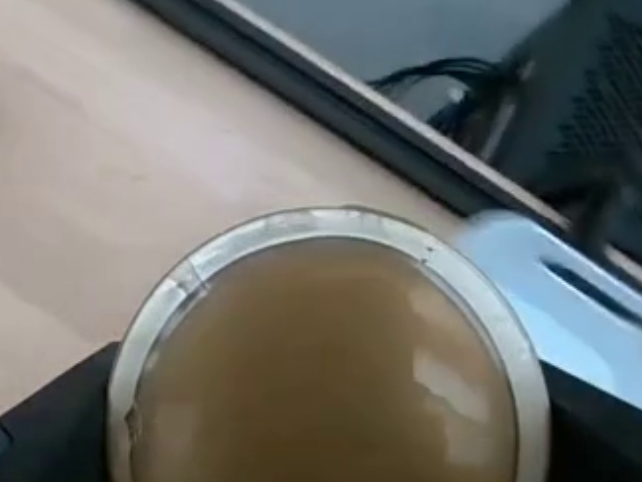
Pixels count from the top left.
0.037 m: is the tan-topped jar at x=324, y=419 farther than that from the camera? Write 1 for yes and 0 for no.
1
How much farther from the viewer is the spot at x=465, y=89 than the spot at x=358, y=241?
The range offset of the spot at x=465, y=89 beyond the spot at x=358, y=241 is 0.799 m.
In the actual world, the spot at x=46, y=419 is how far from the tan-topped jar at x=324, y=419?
The Euclidean distance from the spot at x=46, y=419 to the tan-topped jar at x=324, y=419 measures 0.034 m.
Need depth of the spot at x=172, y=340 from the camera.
In camera coordinates, the spot at x=172, y=340 has a depth of 0.081 m.
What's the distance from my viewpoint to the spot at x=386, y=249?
The camera sees the spot at x=386, y=249 at a depth of 0.084 m.
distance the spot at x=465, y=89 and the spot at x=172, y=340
The distance separating the spot at x=465, y=89 and the spot at x=172, y=340 is roughly 0.856 m.
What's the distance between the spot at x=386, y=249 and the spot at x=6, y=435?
Taking depth into account, the spot at x=386, y=249 and the spot at x=6, y=435 are 0.051 m apart.
